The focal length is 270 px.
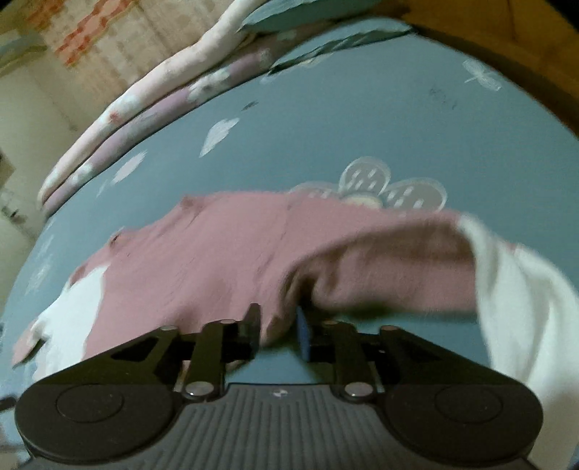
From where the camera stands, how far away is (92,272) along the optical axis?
14.76 inches

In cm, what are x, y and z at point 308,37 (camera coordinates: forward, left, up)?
(58.1, -8.1, 58.9)

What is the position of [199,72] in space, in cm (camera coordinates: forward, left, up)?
(69.0, 25.0, 55.2)

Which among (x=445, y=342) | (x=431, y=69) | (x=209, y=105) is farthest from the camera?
(x=209, y=105)

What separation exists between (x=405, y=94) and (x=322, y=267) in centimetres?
31.4

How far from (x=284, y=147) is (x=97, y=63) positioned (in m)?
2.590

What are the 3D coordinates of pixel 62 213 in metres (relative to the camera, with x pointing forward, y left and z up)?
(0.945, 1.008, 0.165)

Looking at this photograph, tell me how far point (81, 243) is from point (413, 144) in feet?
2.178

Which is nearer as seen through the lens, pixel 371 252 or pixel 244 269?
pixel 371 252

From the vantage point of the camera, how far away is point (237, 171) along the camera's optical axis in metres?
0.346

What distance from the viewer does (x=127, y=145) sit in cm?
84.6

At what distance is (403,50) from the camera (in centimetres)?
40.9

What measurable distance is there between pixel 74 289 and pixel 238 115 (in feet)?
1.511

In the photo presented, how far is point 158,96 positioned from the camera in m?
0.744

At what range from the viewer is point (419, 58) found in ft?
1.185

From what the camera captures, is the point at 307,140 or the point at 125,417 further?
the point at 307,140

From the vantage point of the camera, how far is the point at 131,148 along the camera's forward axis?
2.825 feet

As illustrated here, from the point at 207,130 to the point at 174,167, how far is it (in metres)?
0.115

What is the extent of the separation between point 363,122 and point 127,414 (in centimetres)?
34.8

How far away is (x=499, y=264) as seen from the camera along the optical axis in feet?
0.315

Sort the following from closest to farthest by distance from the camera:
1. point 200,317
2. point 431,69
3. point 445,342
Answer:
point 445,342
point 200,317
point 431,69

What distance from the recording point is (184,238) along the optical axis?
295mm

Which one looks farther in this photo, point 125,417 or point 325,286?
point 325,286
